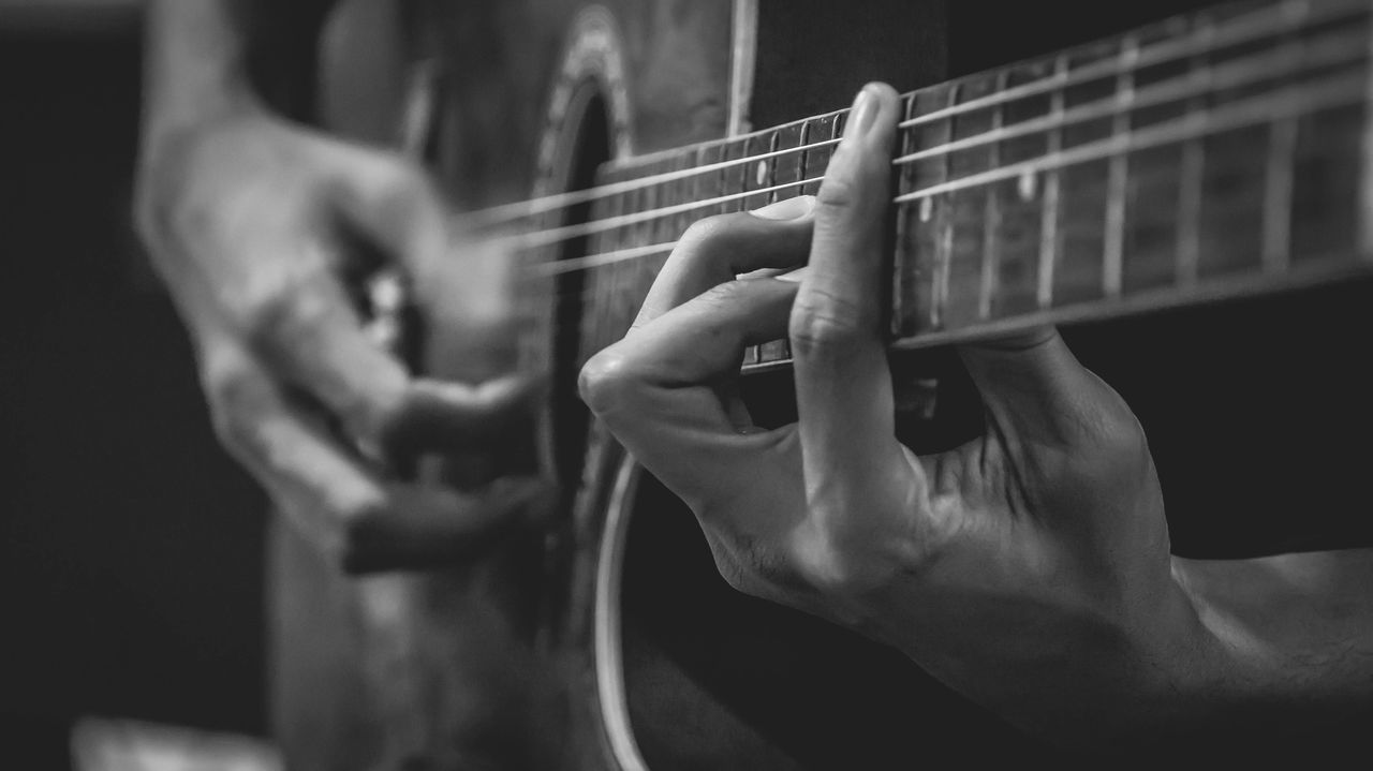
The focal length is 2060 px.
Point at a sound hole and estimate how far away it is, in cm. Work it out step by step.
Pixel: (574, 288)
Endpoints: (563, 486), (591, 79)
Apparent span = sqrt((591 - 563)^2 + (486 - 79)^2) = 408 px
Real span: about 9.8 cm
Depth = focal length * real span / apparent span = 2060 * 9.8 / 408 = 49.5 cm
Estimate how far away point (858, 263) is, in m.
0.32
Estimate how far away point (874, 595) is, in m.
0.34
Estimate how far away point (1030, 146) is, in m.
0.30
